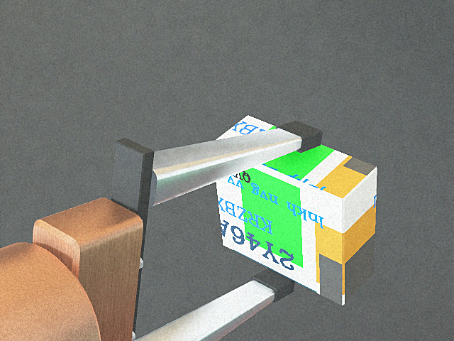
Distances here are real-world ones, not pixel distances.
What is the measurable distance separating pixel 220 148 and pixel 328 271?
3.82 inches

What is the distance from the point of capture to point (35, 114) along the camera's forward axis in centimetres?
159.4

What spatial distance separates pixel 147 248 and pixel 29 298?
1.259 m

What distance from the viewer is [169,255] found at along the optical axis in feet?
5.083

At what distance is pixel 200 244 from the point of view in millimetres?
1558

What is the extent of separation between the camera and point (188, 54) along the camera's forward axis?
1.642 meters

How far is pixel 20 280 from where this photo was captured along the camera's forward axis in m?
0.300

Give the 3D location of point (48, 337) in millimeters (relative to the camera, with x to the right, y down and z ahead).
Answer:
(-59, 55, 295)

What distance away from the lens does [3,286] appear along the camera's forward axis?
0.968 ft

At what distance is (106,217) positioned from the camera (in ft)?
1.091

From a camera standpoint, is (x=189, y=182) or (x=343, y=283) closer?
(x=189, y=182)

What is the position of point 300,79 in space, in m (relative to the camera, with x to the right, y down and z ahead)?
(0.135, -0.166, 1.645)

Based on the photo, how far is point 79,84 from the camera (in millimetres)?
1613

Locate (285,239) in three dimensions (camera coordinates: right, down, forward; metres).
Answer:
(0.029, 0.034, 0.446)

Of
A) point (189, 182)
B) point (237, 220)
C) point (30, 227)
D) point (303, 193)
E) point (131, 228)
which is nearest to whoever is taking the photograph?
point (131, 228)

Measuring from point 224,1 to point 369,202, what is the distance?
129.3cm

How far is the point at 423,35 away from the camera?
1684mm

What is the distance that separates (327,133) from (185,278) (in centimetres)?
36.8

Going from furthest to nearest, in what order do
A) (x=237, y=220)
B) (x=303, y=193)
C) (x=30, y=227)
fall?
(x=30, y=227) > (x=237, y=220) > (x=303, y=193)

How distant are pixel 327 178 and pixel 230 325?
83mm

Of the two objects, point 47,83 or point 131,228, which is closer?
point 131,228

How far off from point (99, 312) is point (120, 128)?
127.9 cm

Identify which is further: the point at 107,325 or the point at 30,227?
the point at 30,227
